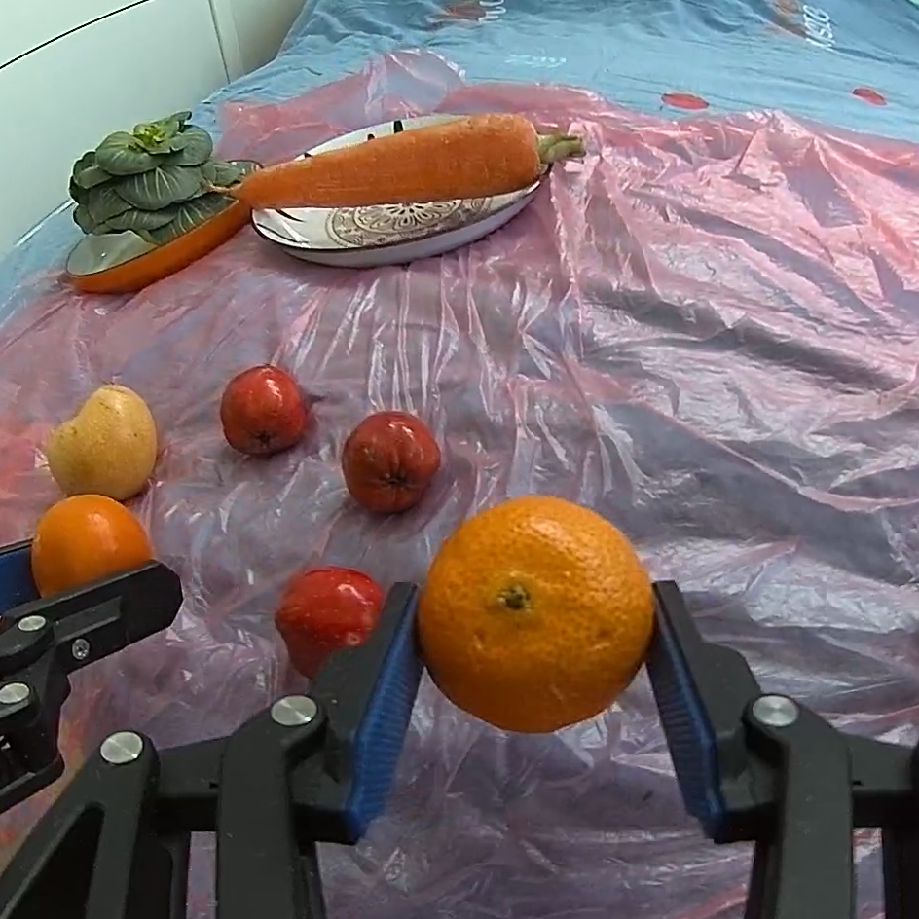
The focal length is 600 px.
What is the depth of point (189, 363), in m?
0.251
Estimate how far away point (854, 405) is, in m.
0.188
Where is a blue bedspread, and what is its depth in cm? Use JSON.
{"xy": [666, 5], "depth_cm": 70.8}
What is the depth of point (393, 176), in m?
0.308
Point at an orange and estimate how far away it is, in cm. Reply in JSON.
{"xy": [536, 603], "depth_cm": 9.5}
